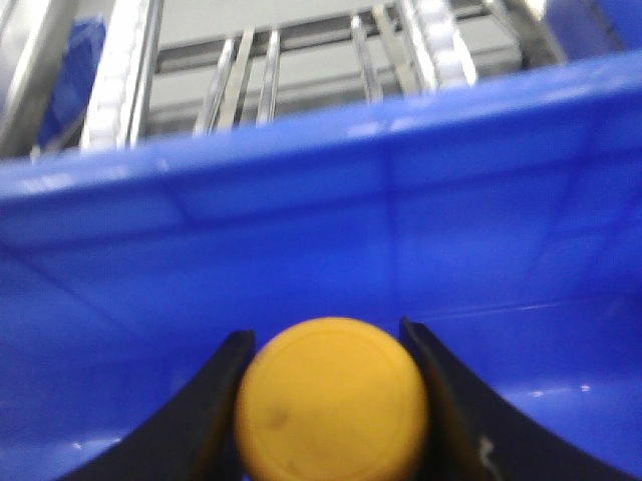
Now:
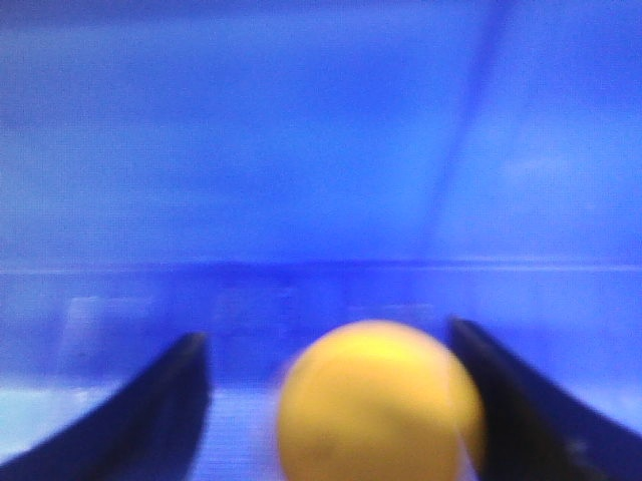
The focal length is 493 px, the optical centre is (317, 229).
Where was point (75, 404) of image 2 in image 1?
hidden
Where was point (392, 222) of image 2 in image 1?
[373, 295]
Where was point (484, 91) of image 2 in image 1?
[397, 232]
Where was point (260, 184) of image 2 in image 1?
[298, 283]
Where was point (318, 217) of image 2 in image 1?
[331, 298]
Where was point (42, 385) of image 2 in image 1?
hidden
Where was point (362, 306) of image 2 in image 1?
hidden
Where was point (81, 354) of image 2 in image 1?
hidden
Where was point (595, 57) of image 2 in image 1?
[438, 215]
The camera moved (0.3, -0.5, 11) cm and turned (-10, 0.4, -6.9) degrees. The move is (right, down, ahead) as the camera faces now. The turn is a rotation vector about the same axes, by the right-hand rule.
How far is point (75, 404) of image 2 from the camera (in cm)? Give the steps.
Same point in image 1: hidden, so can't triangulate
Depth by eye ≈ 17.5 cm
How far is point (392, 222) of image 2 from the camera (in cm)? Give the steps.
Same point in image 1: (373, 295)
Lens distortion: small
Corrected for the turn = (373, 295) rotated by (10, -0.4, 6.9) degrees = (366, 215)
Parallax in x = 366 - 392 = -26 px
Pixels from centre = 366 - 317 = 49 px
Depth = (focal length · move right - pixels from centre · move ahead) / parallax = (493 · 0.3 - 49 · 11) / (-26) = (147.9 - 539) / (-26) = -391.1 / (-26) = 15.0 cm
